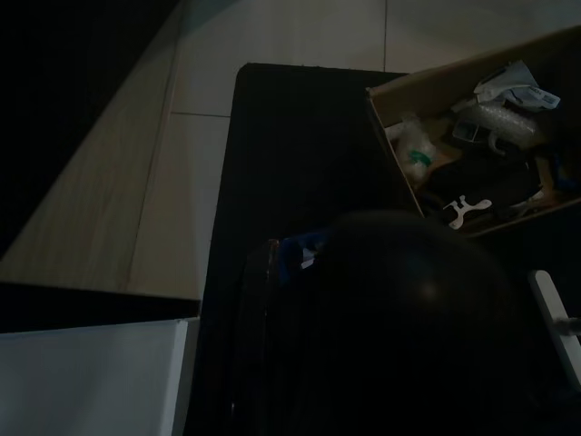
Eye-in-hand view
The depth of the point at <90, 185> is 733 millimeters.
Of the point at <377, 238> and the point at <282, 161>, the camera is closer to the point at <377, 238>.
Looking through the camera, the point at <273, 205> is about 662 millimeters away.
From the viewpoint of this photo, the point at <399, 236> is 102 millimeters away.
